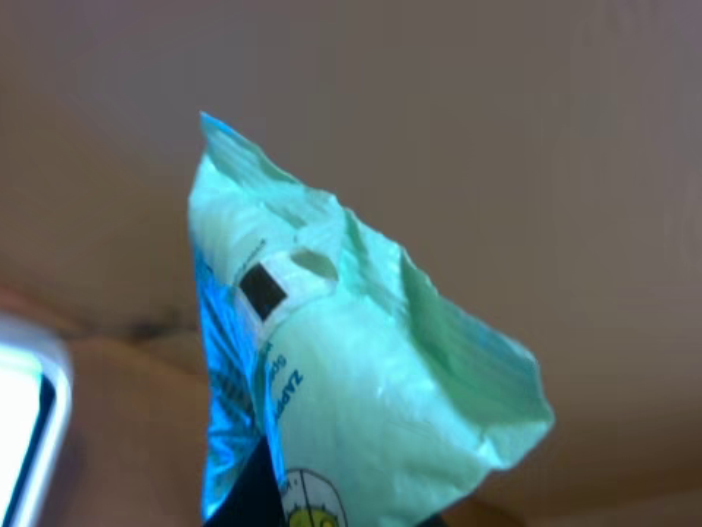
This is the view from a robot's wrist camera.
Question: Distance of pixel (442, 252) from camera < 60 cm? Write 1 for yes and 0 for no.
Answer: 1

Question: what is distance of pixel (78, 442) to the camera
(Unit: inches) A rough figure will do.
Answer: About 11 in

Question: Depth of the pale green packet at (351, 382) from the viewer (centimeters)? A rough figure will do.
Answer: About 7 cm

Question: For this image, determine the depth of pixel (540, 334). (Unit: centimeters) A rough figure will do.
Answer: About 35 cm

